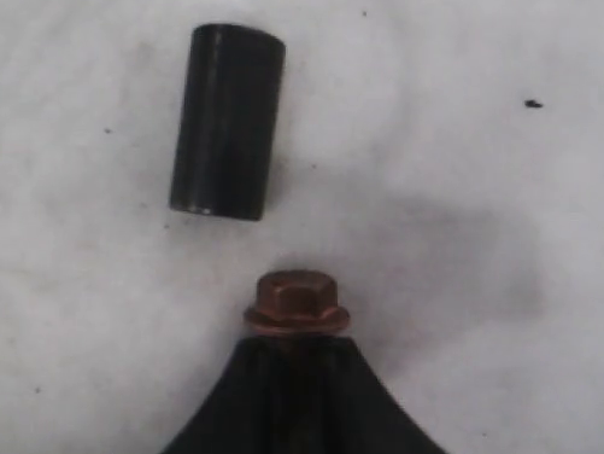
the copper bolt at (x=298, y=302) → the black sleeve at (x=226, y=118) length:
36 mm
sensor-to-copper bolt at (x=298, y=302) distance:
111 mm
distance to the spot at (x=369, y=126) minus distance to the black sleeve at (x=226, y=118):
23 mm
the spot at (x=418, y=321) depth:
133 mm
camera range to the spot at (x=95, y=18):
114 mm
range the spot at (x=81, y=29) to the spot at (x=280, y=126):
43 mm
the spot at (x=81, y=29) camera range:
113 mm
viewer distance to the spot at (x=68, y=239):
115 mm
